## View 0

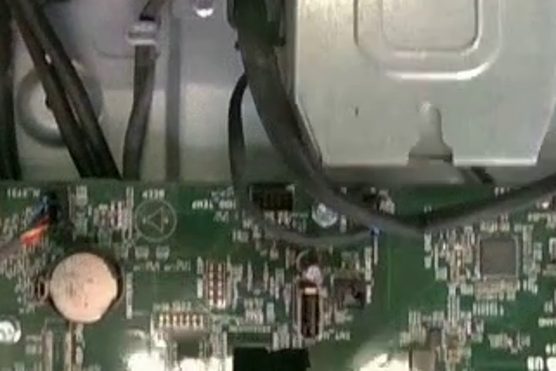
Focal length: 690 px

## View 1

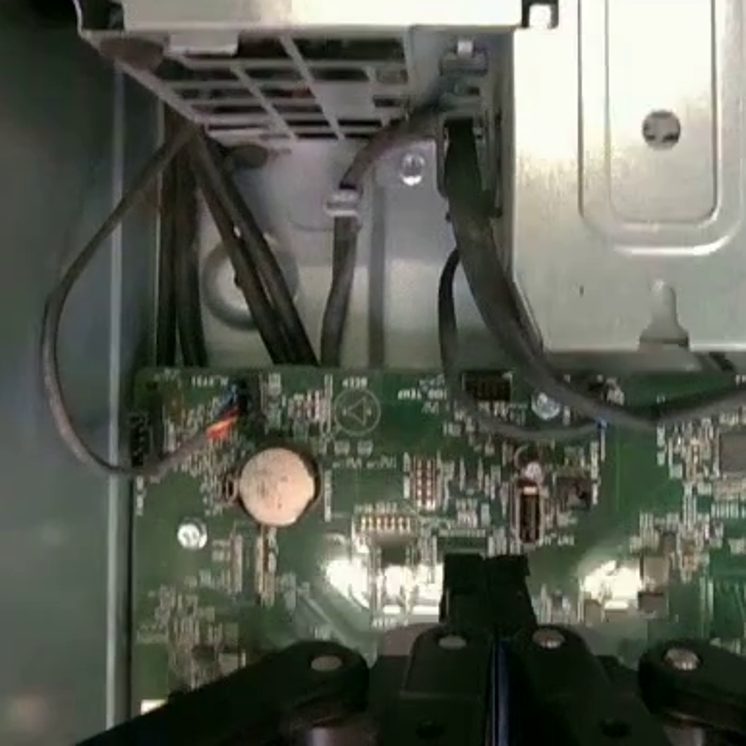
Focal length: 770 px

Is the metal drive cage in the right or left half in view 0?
right
